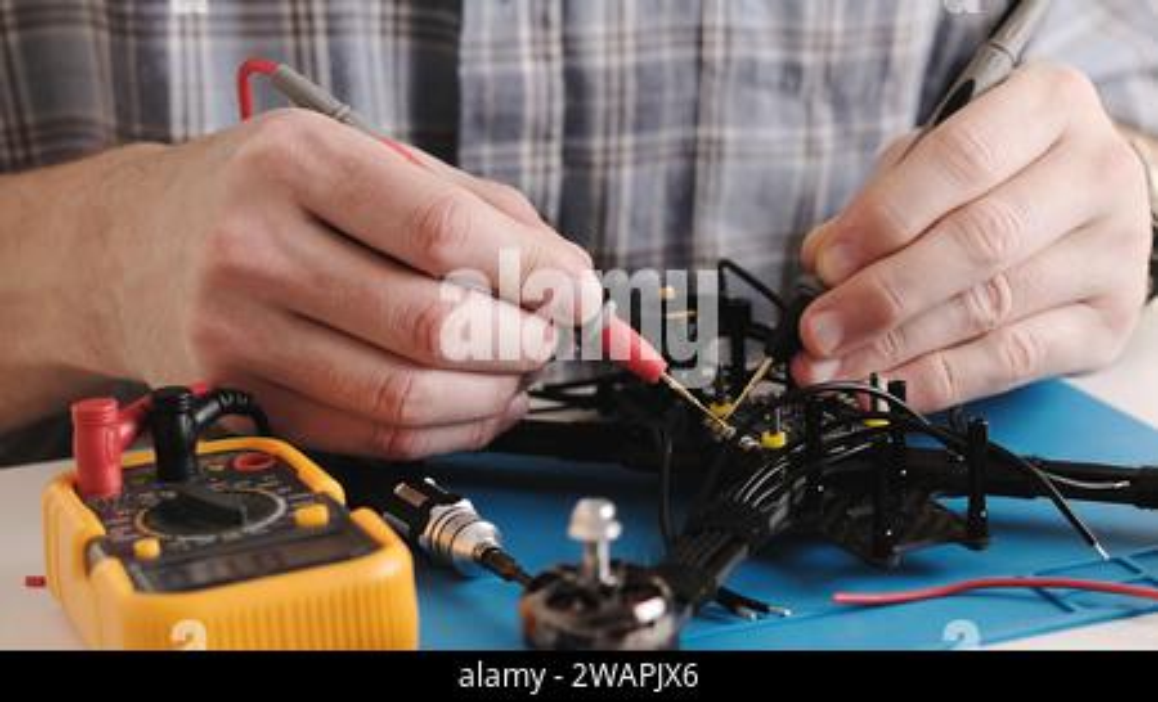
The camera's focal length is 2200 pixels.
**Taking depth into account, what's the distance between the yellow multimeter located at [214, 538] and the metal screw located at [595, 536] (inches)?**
approx. 3 in

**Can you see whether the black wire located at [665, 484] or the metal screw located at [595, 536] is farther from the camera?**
the black wire

